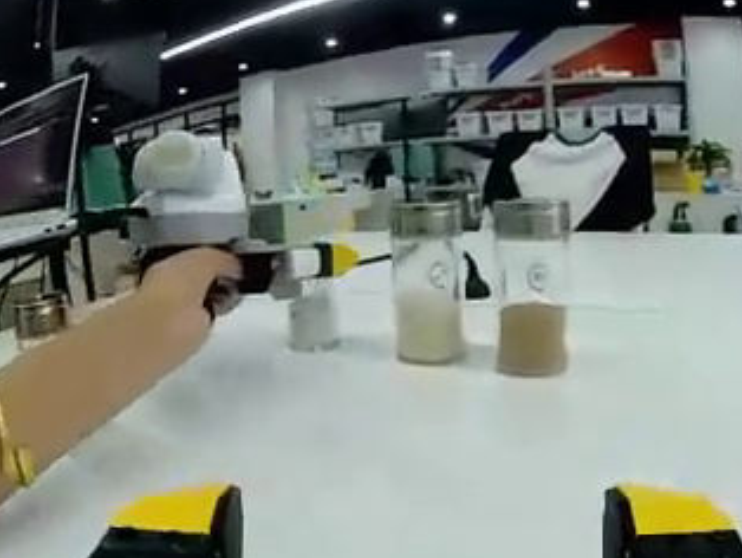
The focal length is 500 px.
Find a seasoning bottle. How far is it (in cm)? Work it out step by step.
Location: (530, 223)
Endpoints: (499, 288), (568, 288)
Size in the image = 568 - 499 = 69 px
Actual size ≈ 4.8 cm
Depth = focal length · actual size / size in the image = 500 · 4.8 / 69 = 34.8 cm
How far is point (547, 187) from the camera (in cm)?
122.8
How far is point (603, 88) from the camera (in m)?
4.63
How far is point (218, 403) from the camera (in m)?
0.32
